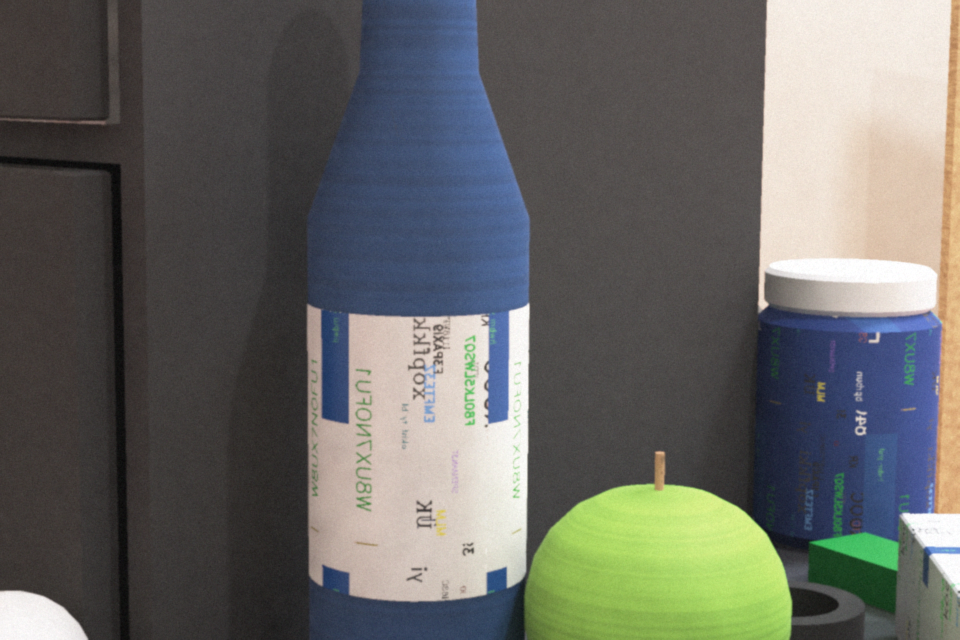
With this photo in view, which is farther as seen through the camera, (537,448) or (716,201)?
(716,201)

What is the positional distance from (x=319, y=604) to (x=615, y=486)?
169 millimetres

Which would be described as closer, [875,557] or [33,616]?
[33,616]

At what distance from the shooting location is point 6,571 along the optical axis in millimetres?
516

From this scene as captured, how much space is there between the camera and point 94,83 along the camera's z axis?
1.571 ft

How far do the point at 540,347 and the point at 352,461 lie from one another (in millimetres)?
135

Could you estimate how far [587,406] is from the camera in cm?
62.0

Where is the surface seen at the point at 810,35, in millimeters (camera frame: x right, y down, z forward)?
(637, -548, 3524)

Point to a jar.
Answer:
(845, 399)

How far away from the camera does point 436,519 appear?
47.6cm

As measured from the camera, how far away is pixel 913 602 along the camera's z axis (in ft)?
1.812

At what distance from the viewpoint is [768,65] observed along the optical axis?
137.76 inches

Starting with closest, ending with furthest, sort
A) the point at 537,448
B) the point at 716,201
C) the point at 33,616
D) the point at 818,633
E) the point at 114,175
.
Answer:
the point at 33,616 → the point at 818,633 → the point at 537,448 → the point at 716,201 → the point at 114,175

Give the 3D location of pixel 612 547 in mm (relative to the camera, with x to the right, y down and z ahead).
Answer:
(34, 58, 470)

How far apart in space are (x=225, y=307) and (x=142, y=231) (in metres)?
0.035

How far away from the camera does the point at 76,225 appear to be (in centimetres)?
47.9

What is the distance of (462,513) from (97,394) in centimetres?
10.3

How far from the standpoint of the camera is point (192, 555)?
0.499 m
